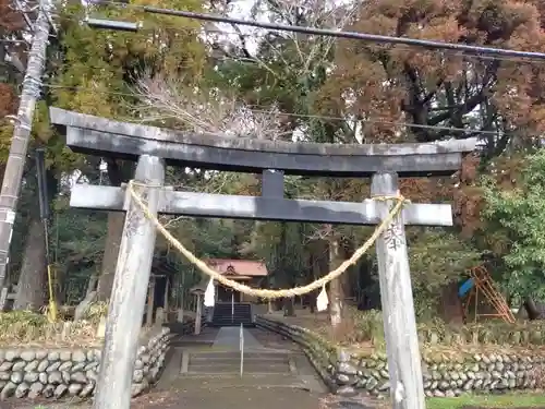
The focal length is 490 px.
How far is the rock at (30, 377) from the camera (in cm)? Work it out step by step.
Opposite edges: (23, 377), (38, 377)
True size ≈ 30.2 cm
Size in pixels = 38 - 23 = 15 px
Distance from the camera = focal length · true size / size in pixels = 490 · 30.2 / 15 = 986.5 cm
